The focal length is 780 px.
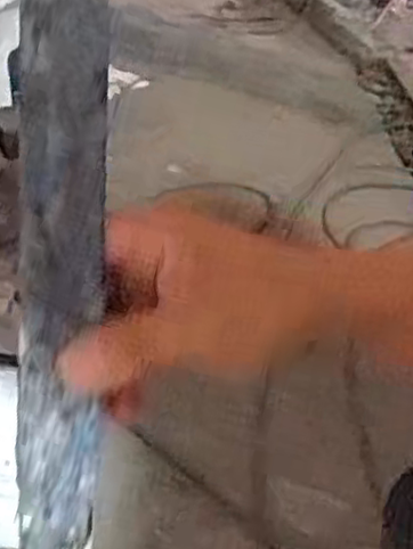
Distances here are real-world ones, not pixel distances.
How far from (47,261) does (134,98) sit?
5.145 feet

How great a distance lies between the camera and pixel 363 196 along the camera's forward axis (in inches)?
58.74

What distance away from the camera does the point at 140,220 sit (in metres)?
0.29

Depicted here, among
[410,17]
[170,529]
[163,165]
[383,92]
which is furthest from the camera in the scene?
[410,17]

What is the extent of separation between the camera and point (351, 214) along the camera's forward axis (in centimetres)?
147.9

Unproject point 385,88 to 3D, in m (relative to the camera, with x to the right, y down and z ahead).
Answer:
(0.420, -0.441, 1.887)

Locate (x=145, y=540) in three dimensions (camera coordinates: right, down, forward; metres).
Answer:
(-0.067, 0.290, 0.847)

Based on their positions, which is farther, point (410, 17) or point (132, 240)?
point (410, 17)

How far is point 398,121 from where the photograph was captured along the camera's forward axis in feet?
5.74

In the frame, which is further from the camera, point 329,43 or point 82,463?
point 329,43

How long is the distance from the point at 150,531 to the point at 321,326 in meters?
0.61

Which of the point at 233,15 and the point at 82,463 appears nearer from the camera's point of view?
the point at 82,463

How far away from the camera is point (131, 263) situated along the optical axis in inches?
11.38

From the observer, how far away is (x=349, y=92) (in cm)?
182.2

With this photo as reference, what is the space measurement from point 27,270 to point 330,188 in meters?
1.28

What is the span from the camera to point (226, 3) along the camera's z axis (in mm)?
2269

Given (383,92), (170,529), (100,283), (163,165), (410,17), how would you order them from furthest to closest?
(410,17), (383,92), (163,165), (170,529), (100,283)

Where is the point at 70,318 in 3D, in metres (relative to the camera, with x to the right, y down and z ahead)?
(-0.049, 0.016, 0.280)

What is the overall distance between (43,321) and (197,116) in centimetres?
161.7

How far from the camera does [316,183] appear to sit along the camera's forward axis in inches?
59.16

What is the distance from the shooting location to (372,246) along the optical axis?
1504 mm

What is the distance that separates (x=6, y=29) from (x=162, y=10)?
0.73 m

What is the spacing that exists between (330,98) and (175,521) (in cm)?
117.6
